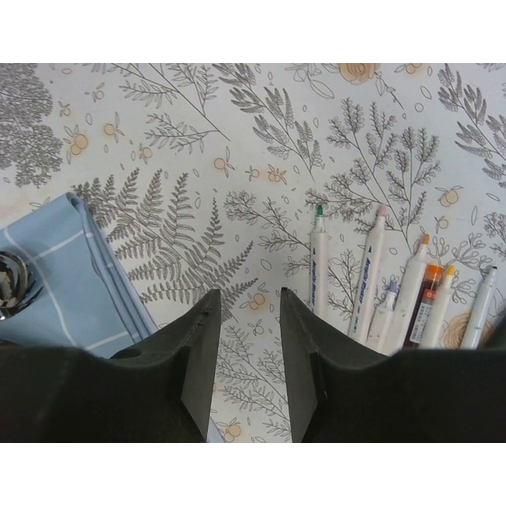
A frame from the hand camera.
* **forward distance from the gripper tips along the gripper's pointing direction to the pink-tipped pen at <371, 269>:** 60 mm
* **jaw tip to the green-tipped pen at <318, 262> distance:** 98 mm
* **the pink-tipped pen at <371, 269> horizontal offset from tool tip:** 89 mm right
